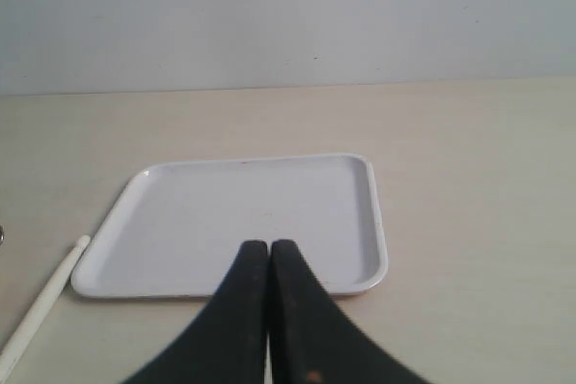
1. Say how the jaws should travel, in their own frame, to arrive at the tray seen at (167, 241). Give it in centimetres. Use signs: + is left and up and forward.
(8.8, -16.4, 27.9)
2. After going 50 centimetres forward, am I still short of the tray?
No.
